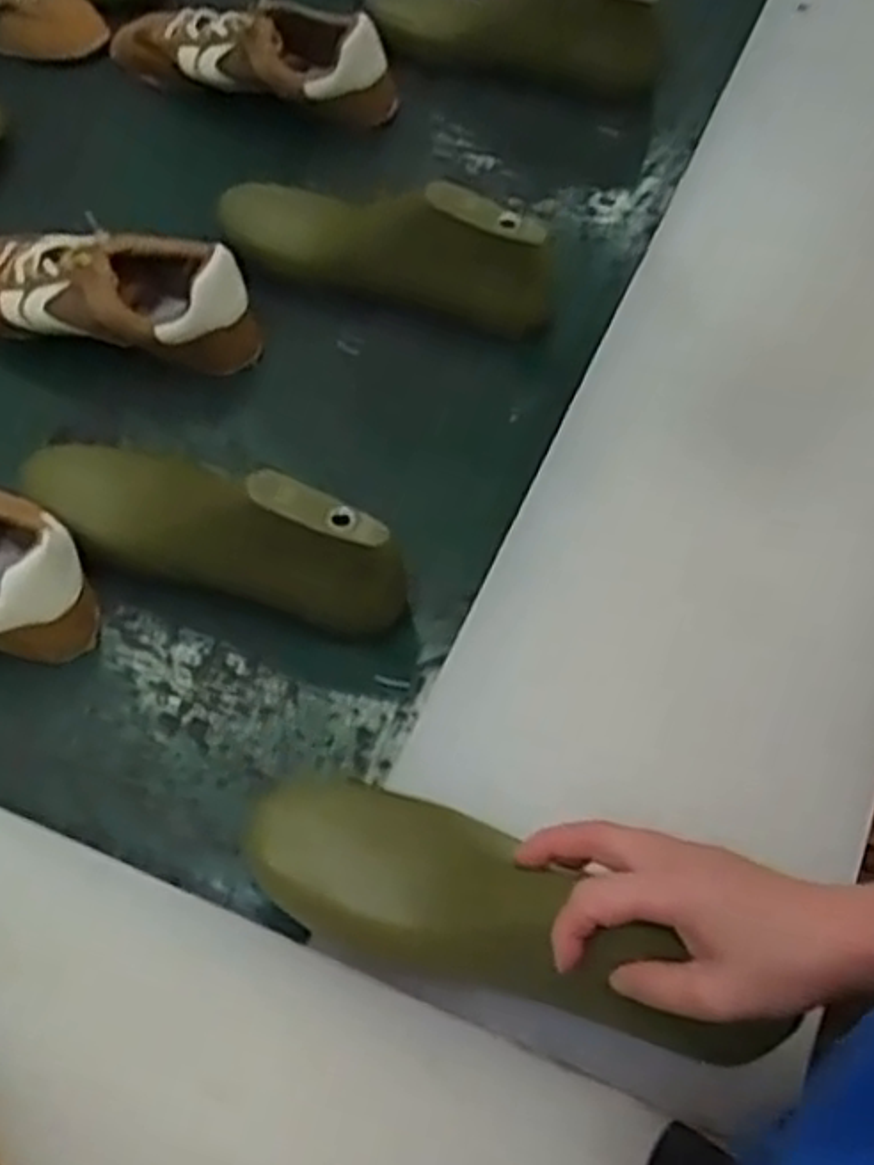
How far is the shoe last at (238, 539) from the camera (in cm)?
70.6
